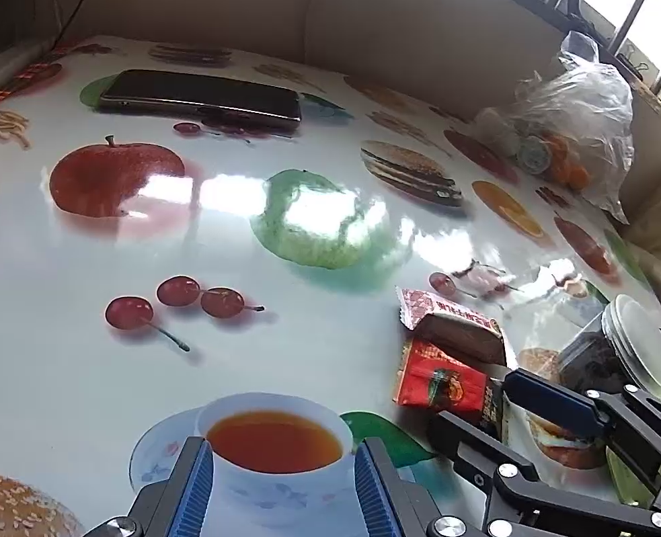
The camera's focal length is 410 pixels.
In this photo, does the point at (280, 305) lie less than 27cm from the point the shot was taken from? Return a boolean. true
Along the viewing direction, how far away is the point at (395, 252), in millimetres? I'd estimate 250mm.
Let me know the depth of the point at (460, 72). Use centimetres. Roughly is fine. Approximately 52cm.
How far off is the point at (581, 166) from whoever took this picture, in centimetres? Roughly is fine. Estimated at 46cm.
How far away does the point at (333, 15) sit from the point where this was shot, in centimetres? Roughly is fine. Depth: 46cm.
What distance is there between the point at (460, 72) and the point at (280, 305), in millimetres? Approximately 487mm.
